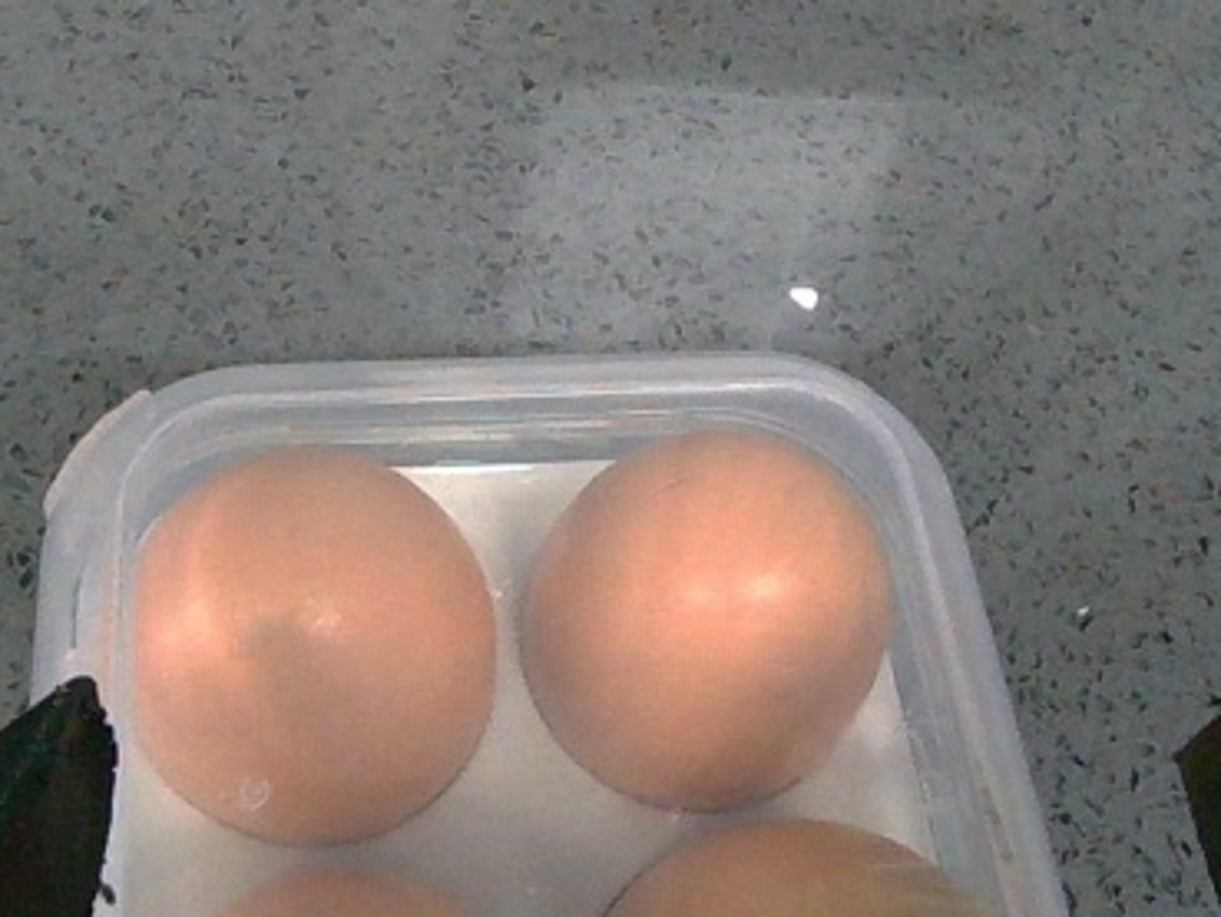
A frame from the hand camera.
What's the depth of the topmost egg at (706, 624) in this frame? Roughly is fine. Close to 0.14 m.
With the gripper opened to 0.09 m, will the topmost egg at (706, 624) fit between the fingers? Yes.
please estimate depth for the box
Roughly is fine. It's about 0.15 m away.
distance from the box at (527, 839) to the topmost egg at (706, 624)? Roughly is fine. My estimate is 0.03 m.
